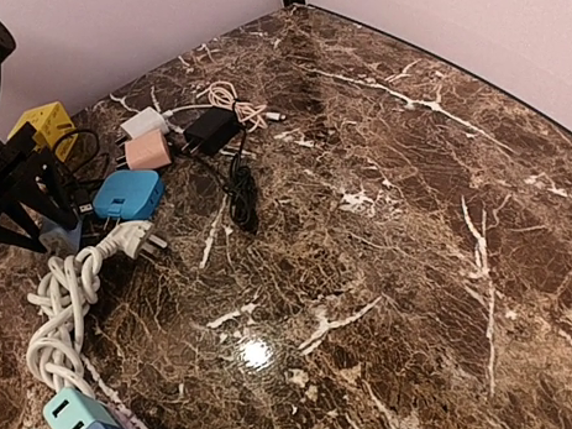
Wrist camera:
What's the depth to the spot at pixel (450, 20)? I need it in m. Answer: 0.478 metres
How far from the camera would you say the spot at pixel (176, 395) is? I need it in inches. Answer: 10.7 inches
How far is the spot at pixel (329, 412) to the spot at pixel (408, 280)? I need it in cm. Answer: 11.4 centimetres
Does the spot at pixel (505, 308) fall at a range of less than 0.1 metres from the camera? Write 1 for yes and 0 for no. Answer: 0
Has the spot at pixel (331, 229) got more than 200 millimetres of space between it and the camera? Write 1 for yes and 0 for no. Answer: 1
